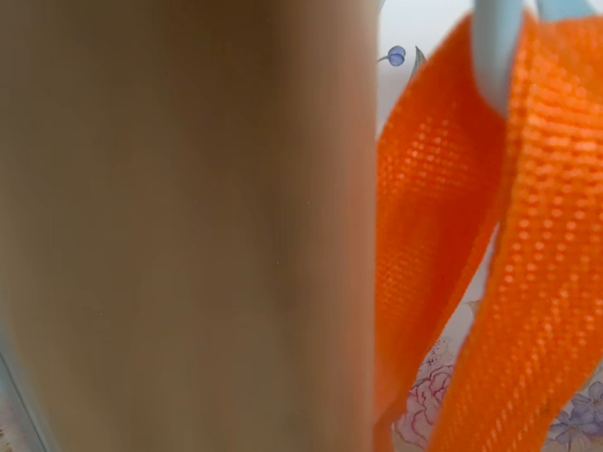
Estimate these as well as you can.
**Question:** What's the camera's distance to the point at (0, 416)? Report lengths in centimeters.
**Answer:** Around 44.9 cm

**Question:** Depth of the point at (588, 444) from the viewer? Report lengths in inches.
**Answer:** Around 14.5 in

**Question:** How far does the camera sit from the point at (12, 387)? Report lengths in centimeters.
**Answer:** Around 45.2 cm

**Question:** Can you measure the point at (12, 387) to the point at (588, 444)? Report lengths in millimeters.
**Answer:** Around 574 mm

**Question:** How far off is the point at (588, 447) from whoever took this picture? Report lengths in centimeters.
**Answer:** Around 37.0 cm

